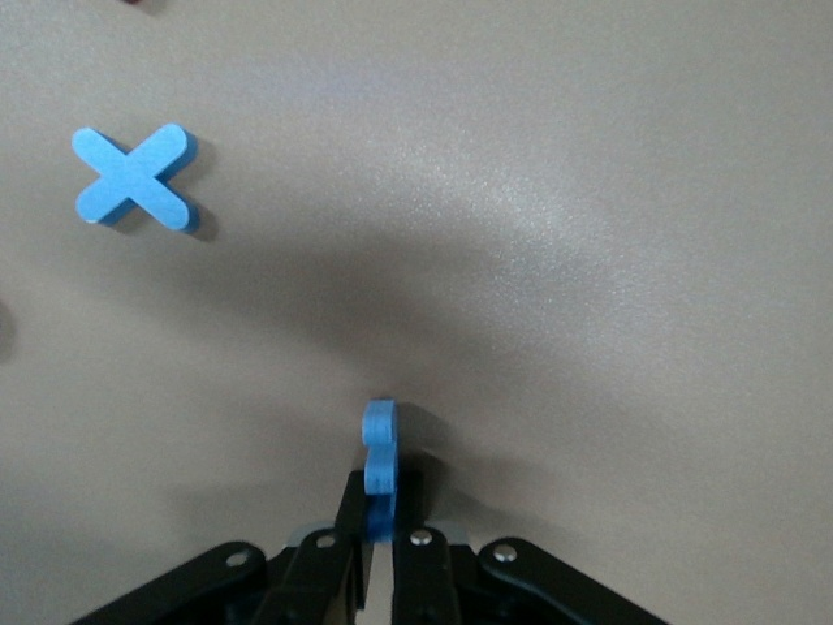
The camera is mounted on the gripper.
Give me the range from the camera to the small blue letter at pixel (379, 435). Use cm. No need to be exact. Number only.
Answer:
14
